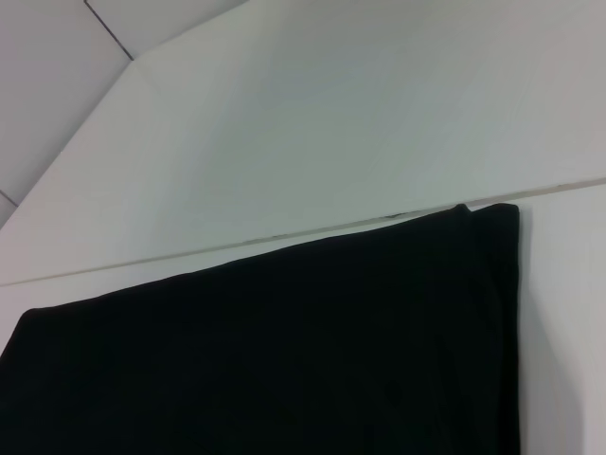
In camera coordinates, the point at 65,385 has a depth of 0.52 metres.
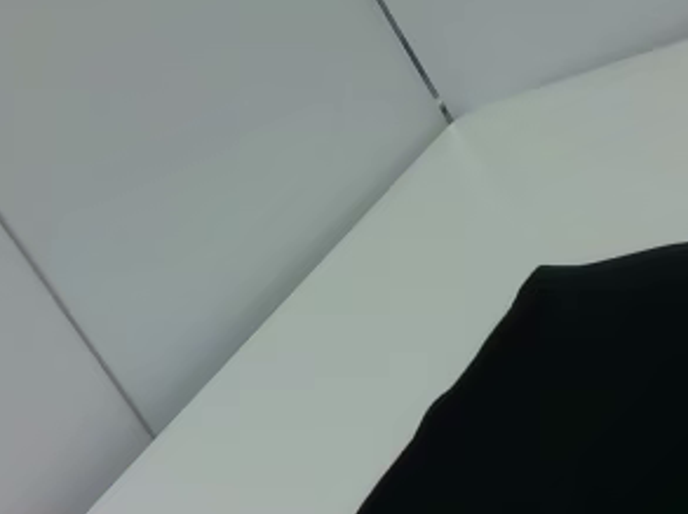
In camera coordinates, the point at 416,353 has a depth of 0.85 metres.
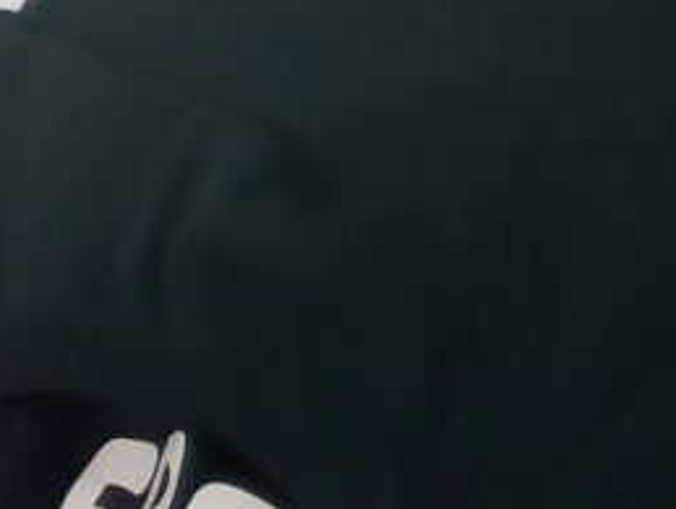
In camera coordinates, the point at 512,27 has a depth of 0.43 metres.
